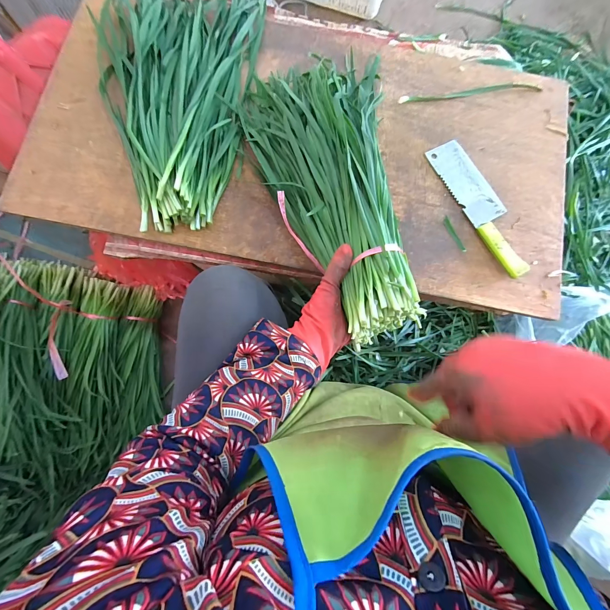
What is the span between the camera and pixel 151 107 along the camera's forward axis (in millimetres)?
454

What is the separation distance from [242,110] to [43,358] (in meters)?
0.64

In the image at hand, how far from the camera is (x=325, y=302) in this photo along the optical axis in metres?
0.36

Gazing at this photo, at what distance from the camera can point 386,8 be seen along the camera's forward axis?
1038mm

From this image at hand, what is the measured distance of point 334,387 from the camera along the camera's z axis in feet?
1.79

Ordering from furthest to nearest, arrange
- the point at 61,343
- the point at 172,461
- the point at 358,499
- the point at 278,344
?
1. the point at 61,343
2. the point at 278,344
3. the point at 172,461
4. the point at 358,499

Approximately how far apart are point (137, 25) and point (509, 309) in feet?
2.52

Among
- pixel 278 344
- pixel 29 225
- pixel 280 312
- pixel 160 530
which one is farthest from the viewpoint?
pixel 29 225

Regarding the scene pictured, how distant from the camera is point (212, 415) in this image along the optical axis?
0.28 meters

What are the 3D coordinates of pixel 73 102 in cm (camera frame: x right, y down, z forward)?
(-39.7, -34.8, 50.8)

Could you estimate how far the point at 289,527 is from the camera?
173 mm

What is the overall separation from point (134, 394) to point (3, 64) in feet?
2.32

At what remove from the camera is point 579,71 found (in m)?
0.69

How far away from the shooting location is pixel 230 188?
0.48 m

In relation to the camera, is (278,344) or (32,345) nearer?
(278,344)

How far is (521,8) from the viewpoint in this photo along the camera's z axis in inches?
41.97

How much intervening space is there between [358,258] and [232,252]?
208mm

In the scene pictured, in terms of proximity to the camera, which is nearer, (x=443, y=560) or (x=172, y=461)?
(x=443, y=560)

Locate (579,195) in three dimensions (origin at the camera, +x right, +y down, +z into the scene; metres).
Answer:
(0.631, -0.251, 0.679)

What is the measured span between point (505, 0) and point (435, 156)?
112.8 cm

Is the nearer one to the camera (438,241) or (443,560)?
(443,560)

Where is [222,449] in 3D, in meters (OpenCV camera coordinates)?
(-0.077, 0.136, 0.277)

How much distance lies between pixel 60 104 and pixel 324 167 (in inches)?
18.75
